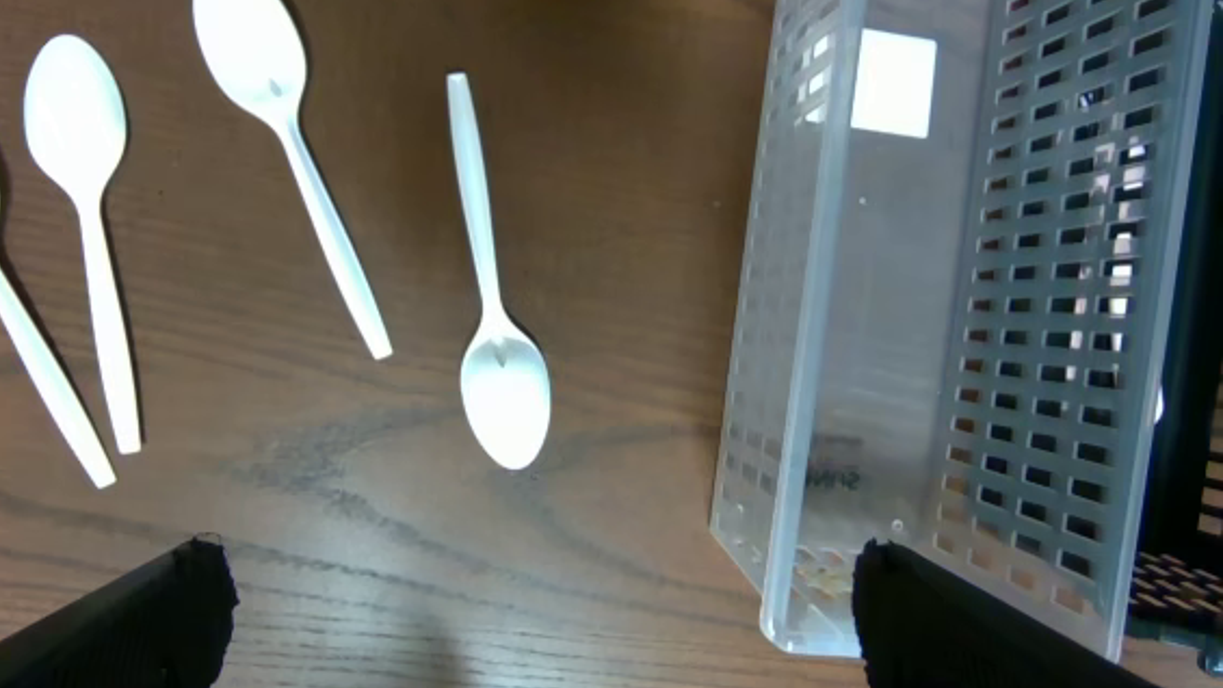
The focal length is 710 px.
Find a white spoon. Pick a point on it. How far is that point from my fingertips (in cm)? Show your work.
Where the fingertips would meet: at (529, 581), depth ≈ 9.5 cm
White spoon: at (76, 113), depth ≈ 27.5 cm
Forward = object depth - fingertip depth = 27.5 - 9.5 = 18.0 cm
Right of the fingertips ≈ -18.1 cm
Down from the fingertips ≈ -12.0 cm
Straight-line distance = sqrt(forward^2 + right^2 + down^2) = sqrt(18.0^2 + (-18.1)^2 + (-12.0)^2) = 28.2 cm
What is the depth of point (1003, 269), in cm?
30.2
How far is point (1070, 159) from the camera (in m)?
0.274
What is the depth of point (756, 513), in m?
0.269
